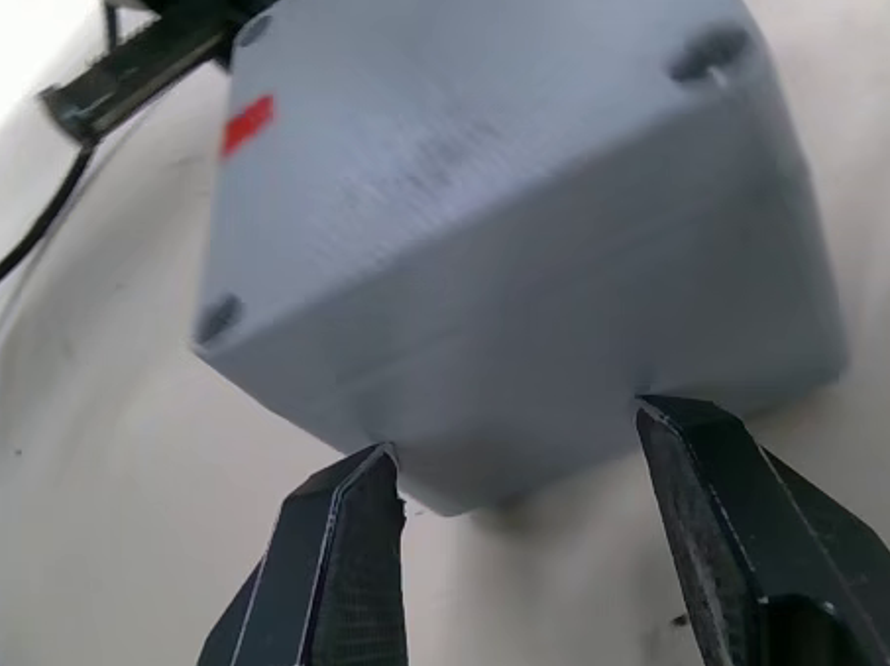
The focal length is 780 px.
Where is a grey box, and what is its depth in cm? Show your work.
Location: (515, 209)
Opposite edges: (201, 295), (783, 101)
Size in the image = sqrt((783 - 201)^2 + (295 - 101)^2) = 613 px
True size: about 6.2 cm
Depth = focal length * true size / size in the image = 780 * 6.2 / 613 = 7.9 cm
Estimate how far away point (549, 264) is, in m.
0.077
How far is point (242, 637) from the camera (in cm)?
6.7
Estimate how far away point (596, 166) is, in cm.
6.9
